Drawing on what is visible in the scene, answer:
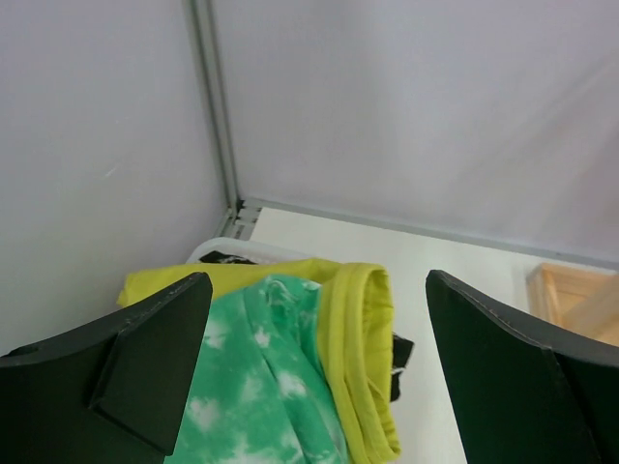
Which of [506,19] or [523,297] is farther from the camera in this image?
[523,297]

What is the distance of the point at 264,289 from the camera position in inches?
12.29

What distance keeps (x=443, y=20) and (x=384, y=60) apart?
8.3cm

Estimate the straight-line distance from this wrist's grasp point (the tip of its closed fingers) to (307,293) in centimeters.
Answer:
18.8

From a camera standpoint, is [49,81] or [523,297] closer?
[49,81]

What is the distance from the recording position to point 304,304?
335 mm

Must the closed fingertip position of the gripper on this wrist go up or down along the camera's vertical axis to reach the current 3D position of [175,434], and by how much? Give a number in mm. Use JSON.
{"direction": "down", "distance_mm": 43}

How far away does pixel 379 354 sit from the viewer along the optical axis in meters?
0.346

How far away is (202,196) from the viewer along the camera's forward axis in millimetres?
637

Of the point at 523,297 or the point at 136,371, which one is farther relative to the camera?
the point at 523,297

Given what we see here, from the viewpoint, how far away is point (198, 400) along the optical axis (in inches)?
11.38

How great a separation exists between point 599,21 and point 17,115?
0.578 m

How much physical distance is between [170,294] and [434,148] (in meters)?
0.539

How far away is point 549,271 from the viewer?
584 mm

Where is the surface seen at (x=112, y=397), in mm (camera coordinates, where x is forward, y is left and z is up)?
(81, 44, -36)

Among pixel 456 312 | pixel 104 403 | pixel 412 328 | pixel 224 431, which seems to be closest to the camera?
pixel 104 403

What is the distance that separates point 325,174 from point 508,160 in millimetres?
291

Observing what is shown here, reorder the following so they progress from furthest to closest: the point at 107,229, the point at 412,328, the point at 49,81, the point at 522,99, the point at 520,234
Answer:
the point at 520,234
the point at 412,328
the point at 522,99
the point at 107,229
the point at 49,81

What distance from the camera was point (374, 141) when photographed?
1.942ft

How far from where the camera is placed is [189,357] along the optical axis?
12.5 centimetres

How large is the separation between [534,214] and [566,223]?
0.196ft

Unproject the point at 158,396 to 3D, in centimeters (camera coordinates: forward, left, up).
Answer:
(10.3, 4.3, -4.5)

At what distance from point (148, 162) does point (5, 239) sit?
19.7 cm

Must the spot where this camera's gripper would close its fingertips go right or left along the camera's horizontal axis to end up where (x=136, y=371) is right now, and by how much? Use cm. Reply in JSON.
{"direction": "left", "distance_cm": 4.4}

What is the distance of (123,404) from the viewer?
0.085m

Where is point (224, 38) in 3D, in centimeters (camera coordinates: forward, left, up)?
(51.6, 12.3, 26.7)

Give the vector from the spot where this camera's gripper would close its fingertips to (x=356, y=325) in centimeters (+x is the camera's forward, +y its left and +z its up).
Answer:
(14.9, -3.2, -5.4)
